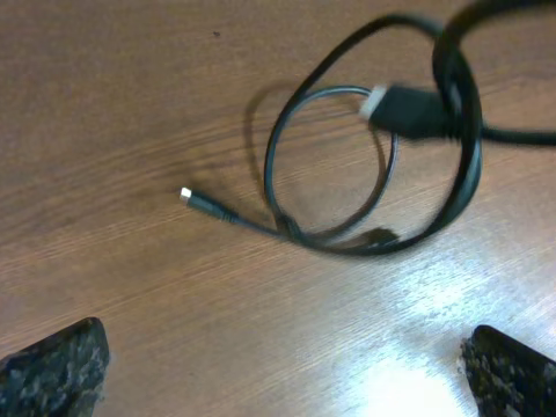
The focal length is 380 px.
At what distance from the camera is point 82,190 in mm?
267

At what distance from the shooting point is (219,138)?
30.0 centimetres

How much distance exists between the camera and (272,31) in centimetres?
32.5

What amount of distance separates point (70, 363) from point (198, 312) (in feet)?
0.681

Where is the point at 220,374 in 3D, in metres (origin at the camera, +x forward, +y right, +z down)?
(0.282, -0.043, 0.124)

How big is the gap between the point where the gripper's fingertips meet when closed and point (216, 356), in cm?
20.8

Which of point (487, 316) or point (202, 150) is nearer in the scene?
point (202, 150)

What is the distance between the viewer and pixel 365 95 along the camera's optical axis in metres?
0.347

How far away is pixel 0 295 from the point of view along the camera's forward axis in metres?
0.246

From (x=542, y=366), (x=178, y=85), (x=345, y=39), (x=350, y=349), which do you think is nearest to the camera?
(x=542, y=366)

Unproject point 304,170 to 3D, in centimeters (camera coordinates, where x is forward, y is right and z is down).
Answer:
(32.0, 2.3, -3.2)

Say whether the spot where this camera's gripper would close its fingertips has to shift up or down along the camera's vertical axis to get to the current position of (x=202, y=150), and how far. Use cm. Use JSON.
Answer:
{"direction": "up", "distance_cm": 7.9}

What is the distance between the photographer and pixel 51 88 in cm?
26.8

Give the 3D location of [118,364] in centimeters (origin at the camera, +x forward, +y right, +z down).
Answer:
(26.2, -10.9, 10.7)

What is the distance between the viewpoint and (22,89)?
0.860 feet

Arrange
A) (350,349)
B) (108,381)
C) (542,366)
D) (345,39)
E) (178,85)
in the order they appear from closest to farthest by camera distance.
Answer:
(542,366)
(108,381)
(178,85)
(350,349)
(345,39)

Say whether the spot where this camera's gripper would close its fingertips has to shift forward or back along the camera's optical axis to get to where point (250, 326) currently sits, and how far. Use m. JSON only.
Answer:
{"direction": "forward", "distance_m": 0.197}

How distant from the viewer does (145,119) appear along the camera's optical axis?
0.285m

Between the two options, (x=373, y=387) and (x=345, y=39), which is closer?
(x=373, y=387)

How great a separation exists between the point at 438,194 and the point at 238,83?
215 mm

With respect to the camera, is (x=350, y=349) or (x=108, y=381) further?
(x=350, y=349)

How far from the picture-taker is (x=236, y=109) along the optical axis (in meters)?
0.307

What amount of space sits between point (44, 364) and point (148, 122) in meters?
0.239

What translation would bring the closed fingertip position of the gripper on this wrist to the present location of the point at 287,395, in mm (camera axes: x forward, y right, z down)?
(201, 5, 114)

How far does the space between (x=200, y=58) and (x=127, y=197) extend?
0.124m

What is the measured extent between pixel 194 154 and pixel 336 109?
13.3cm
